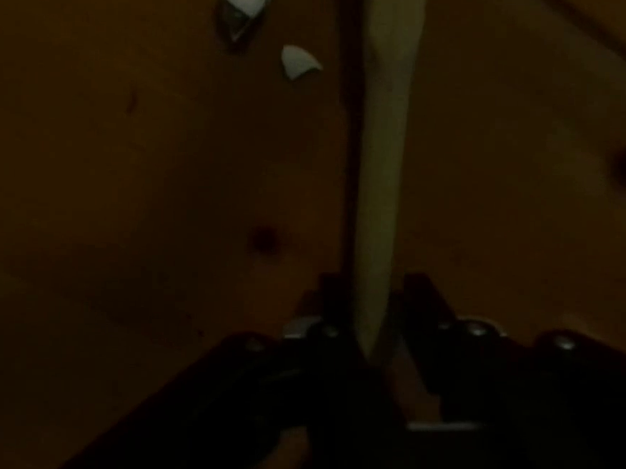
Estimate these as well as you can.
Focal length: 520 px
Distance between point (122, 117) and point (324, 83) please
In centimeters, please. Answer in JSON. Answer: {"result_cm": 6.1}
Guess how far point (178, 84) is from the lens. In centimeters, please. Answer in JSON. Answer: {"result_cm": 15.3}
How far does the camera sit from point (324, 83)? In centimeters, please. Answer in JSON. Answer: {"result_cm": 15.6}
